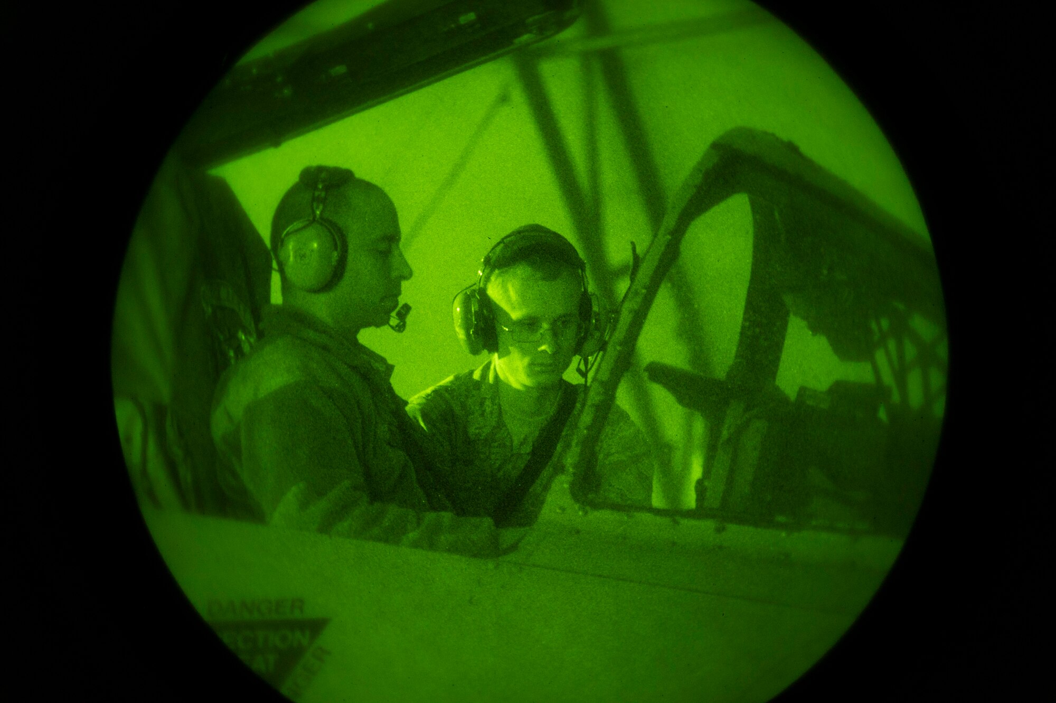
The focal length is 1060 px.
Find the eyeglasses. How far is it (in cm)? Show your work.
Pixel: (538, 328)
Edge pixels: (499, 326), (578, 327)
Apparent size = √((578 - 499)² + (327 - 326)²) = 79 px
Real size ≈ 12.0 cm
Depth = focal length · real size / apparent size = 1060 · 12.0 / 79 = 161.0 cm
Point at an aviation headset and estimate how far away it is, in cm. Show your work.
Pixel: (509, 255)
Edge pixels: (452, 303), (586, 281)
Apparent size = √((586 - 452)² + (303 - 281)²) = 136 px
Real size ≈ 20.7 cm
Depth = focal length · real size / apparent size = 1060 · 20.7 / 136 = 161.3 cm
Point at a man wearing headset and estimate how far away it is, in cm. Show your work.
Pixel: (332, 385)
Edge pixels: (307, 170), (351, 534)
Apparent size = √((351 - 307)² + (534 - 170)²) = 367 px
Real size ≈ 55.9 cm
Depth = focal length · real size / apparent size = 1060 · 55.9 / 367 = 161.5 cm
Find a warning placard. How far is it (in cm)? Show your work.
Pixel: (267, 636)
Edge pixels: (209, 615), (324, 657)
Apparent size = √((324 - 209)² + (657 - 615)²) = 122 px
Real size ≈ 19.4 cm
Depth = focal length · real size / apparent size = 1060 · 19.4 / 122 = 168.6 cm
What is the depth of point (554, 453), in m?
1.62
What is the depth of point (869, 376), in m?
1.62
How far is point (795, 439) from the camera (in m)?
1.62
